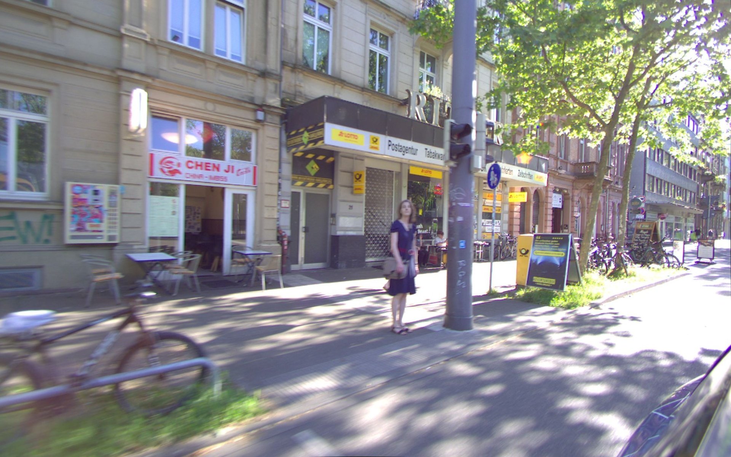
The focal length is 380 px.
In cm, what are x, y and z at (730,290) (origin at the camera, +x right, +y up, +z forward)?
(937, -161, 958)

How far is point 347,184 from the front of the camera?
11.4 metres

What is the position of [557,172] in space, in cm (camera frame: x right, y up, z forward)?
(1076, 270, 2062)

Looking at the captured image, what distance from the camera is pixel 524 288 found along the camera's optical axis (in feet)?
29.6

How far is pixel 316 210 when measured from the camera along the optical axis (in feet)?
36.4

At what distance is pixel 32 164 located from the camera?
701 cm

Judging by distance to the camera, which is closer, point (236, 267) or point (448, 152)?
point (448, 152)

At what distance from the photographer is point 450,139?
17.2 ft

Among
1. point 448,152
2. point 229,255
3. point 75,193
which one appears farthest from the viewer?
point 229,255

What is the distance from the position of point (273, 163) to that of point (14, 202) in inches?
198

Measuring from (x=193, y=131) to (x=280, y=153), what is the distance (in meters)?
2.12

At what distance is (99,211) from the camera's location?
726 cm

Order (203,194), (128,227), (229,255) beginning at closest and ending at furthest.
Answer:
(128,227) → (229,255) → (203,194)

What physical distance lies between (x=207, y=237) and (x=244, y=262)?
3046 mm

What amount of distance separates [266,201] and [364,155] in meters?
3.67

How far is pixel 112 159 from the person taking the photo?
24.9ft

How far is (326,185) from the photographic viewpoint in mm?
11125

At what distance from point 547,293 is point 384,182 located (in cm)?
697

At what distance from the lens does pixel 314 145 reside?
904 centimetres

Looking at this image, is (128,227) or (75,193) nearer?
(75,193)

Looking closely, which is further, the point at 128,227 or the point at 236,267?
the point at 236,267

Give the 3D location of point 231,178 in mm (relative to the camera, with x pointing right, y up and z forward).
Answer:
(-3122, 1073, 9136)

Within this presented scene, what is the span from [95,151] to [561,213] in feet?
76.1
